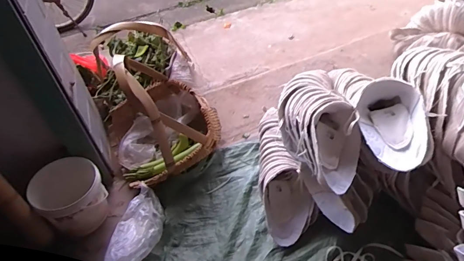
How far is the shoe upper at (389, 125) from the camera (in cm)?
76.4
